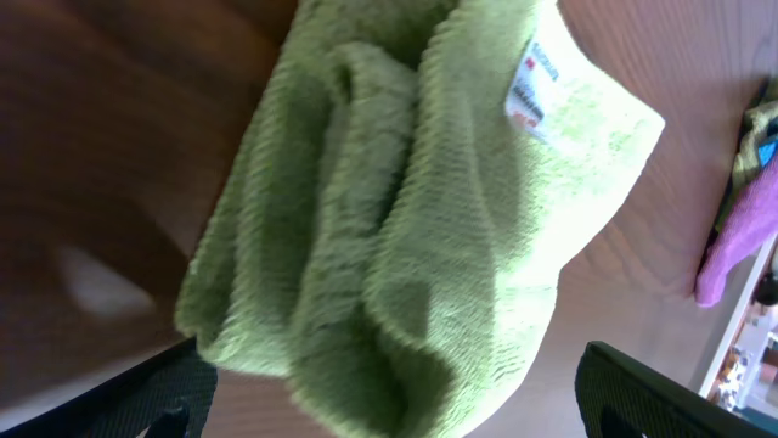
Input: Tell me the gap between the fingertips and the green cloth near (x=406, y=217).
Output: It measures 0.036m.
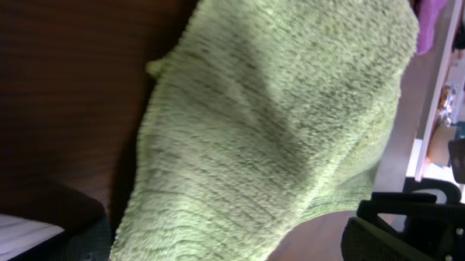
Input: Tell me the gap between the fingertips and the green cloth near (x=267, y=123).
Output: It measures 0.049m.
